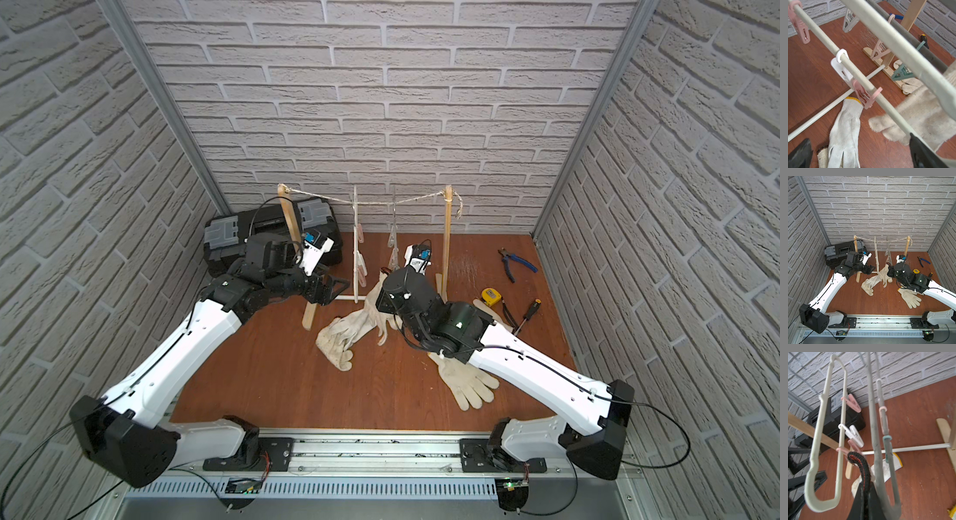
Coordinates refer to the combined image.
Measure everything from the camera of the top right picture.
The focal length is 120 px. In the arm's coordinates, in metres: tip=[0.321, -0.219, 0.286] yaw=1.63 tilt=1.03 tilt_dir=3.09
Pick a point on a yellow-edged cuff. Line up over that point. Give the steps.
Yellow-edged cuff: pixel (852, 103)
Spot straight below the gripper: (845, 149)
Gap right in the image ~ 0.017 m
Gap up in the image ~ 0.116 m
Image right, in the arm's axes = (cos(yaw), sin(yaw)) = (cos(1.63), sin(1.63)) = (-0.059, 0.998)
Image up, in the arm's axes = (-sin(yaw), cos(yaw)) = (-0.998, -0.059)
Move = gap right * image right + gap up * image up = 0.017 * (-0.059, 0.998) + 0.116 * (-0.998, -0.059) = (-0.117, 0.010) m
Goal = tip + move = (0.321, -0.219) + (-0.117, 0.010) = (0.204, -0.209) m
Length of the move = sqrt((-0.117)**2 + 0.010**2) = 0.117 m
Already lined up (within 0.02 m)? 0.117 >= 0.02, so no
